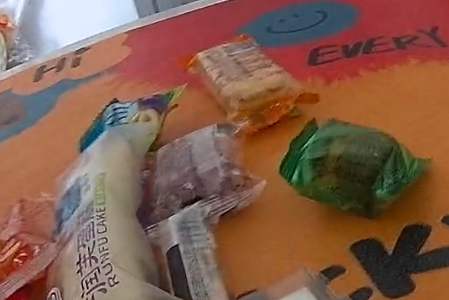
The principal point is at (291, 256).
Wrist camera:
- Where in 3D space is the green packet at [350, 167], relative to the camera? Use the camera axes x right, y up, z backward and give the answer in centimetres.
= (2.0, 2.4, -20.1)
